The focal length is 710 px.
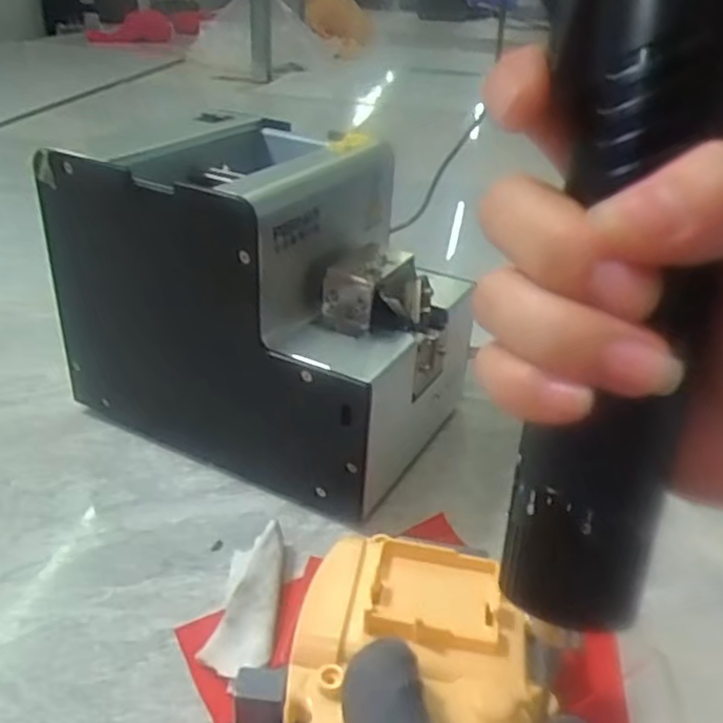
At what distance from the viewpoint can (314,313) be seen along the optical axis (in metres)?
0.342

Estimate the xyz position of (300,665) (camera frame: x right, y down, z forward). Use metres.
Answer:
(-0.018, 0.088, 0.207)

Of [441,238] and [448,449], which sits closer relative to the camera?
[448,449]

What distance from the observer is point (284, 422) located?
13.76 inches

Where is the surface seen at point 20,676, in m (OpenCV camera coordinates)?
(-0.124, 0.114, 0.259)

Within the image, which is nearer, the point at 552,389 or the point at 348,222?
the point at 552,389

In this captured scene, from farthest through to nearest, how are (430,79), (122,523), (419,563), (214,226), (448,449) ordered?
(430,79) → (448,449) → (122,523) → (214,226) → (419,563)

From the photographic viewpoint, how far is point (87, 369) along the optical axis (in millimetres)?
381

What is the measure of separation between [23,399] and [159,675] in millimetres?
215

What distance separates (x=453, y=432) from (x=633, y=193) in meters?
0.271

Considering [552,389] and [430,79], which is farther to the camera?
[430,79]

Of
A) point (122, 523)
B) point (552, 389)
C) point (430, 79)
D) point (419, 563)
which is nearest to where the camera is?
point (552, 389)

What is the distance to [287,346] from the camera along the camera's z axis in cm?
31.2

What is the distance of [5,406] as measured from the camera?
1.333 ft

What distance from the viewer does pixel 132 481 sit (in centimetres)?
35.3

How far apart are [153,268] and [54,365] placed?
15.2 cm

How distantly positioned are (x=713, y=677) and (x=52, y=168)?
0.351 m

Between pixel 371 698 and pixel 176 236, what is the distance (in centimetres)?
21.0

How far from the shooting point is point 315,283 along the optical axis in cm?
34.0

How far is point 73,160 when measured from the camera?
0.320 m

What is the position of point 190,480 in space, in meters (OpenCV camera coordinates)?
(-0.085, 0.060, 0.357)

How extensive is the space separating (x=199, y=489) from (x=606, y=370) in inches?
9.92

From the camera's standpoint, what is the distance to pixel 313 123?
1382 millimetres
